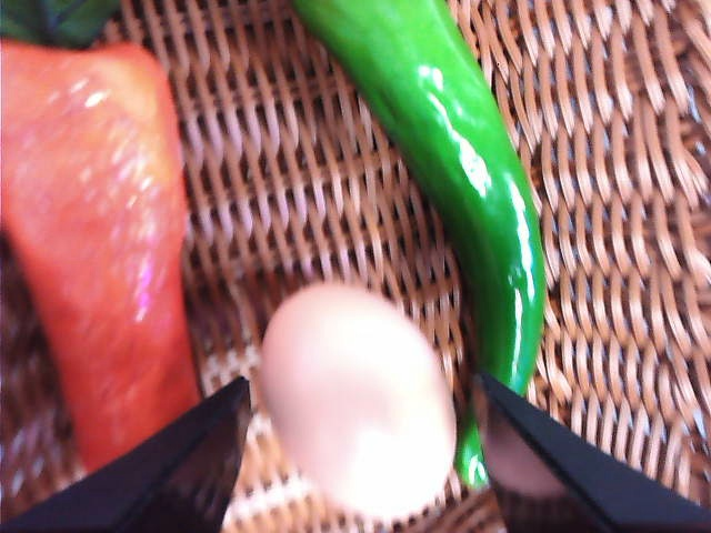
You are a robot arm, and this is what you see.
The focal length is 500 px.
[request] Identify the one closer to the camera: the green pepper near (x=472, y=199) or point (x=499, y=481).
[reply] point (x=499, y=481)
[request] what is distance of the egg near (x=357, y=412) to the camera
[reply] around 113 millimetres
[request] I'd like the distance from the camera to the carrot near (x=96, y=257).
[reply] around 101 millimetres
[request] Which is farther away in this picture, point (x=642, y=344) or point (x=610, y=513)?
[reply] point (x=642, y=344)
[request] What's the distance to the basket near (x=311, y=210) from the camera position?
[reply] around 145 millimetres
[request] Can you estimate how far the egg near (x=357, y=412) is from the carrot near (x=96, y=257)?
[reply] around 63 millimetres
[request] In this picture, how far from the camera is point (x=228, y=299)?
[reply] around 140 millimetres
